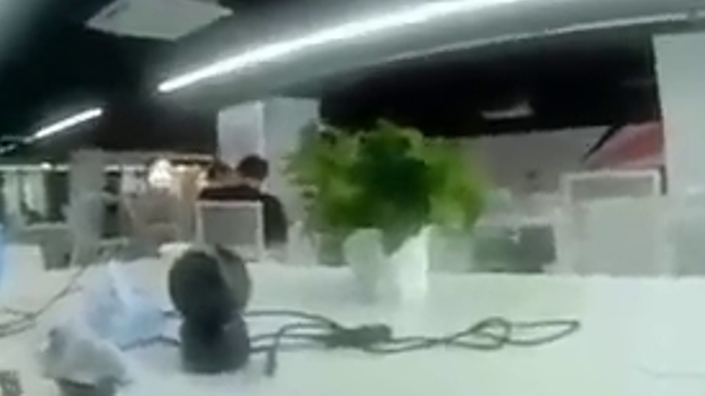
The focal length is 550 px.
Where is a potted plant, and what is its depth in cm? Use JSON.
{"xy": [379, 186], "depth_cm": 86.2}
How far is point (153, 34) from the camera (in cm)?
402.7
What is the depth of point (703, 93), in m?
4.20
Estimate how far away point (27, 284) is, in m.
1.09
